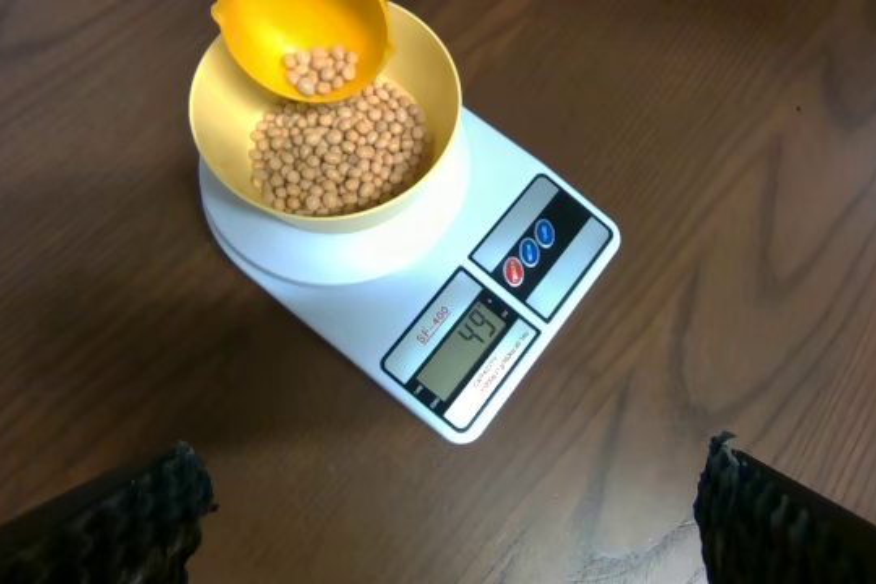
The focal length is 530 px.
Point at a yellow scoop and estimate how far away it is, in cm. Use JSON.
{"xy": [300, 41], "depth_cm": 25.8}
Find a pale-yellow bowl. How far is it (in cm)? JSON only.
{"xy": [430, 98], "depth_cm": 26.4}
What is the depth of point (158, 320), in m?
0.28
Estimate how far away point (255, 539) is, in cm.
25.7
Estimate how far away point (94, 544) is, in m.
0.07
